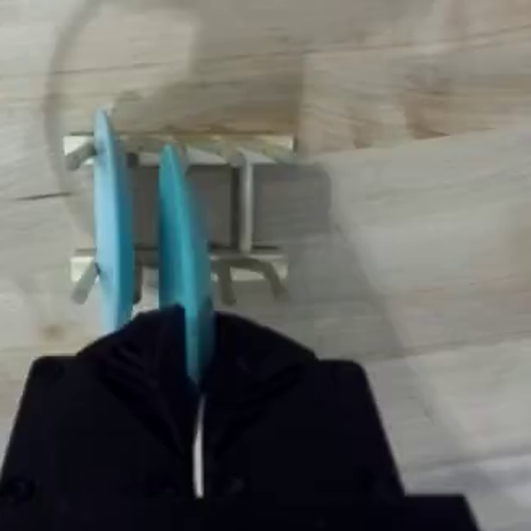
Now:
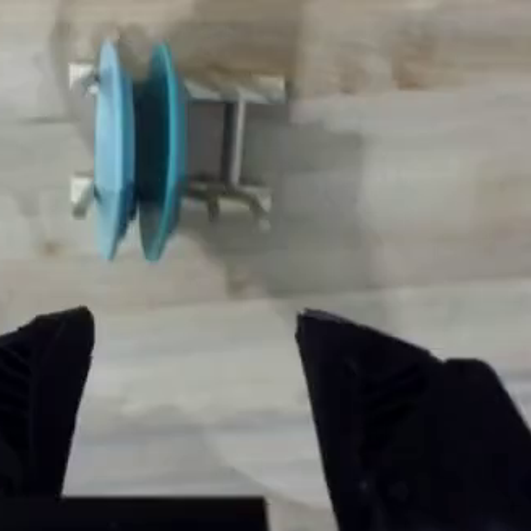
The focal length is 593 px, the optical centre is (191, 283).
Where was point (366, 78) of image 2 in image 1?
[380, 129]
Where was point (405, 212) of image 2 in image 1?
[435, 269]
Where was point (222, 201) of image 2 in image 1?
[234, 271]
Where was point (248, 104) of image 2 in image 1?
[255, 166]
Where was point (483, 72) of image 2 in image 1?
[506, 114]
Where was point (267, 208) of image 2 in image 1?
[284, 274]
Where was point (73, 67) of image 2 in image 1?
[67, 140]
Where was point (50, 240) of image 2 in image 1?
[53, 324]
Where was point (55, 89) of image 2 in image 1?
[48, 164]
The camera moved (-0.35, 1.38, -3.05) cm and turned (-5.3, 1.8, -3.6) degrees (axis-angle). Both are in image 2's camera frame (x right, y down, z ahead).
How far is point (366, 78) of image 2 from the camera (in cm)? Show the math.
Match in image 1: (380, 129)
Lens distortion: small
Corrected for the turn = (380, 129) rotated by (5.3, -1.8, 3.6) degrees = (376, 83)
Parallax in x = 376 − 366 = 10 px
Pixels from centre = 376 − 191 = 185 px
Depth = (focal length × move right − pixels from centre × move ahead) ÷ parallax = (593 × (-0.35) − 185 × (-3.05)) ÷ 10 = (-207.55 − (-564.25)) ÷ 10 = 356.7 ÷ 10 = 35.7 cm
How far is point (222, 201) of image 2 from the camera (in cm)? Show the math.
Match in image 1: (234, 271)
Lens distortion: small
Corrected for the turn = (234, 271) rotated by (5.3, -1.8, 3.6) degrees = (218, 218)
Parallax in y = 218 − 201 = 17 px
Pixels from centre = 218 − 283 = -65 px
Depth = (focal length × move down − pixels from centre × move ahead) ÷ parallax = (593 × 1.38 − (-65) × (-3.05)) ÷ 17 = (818.34 − 198.25) ÷ 17 = 620.09 ÷ 17 = 36.5 cm
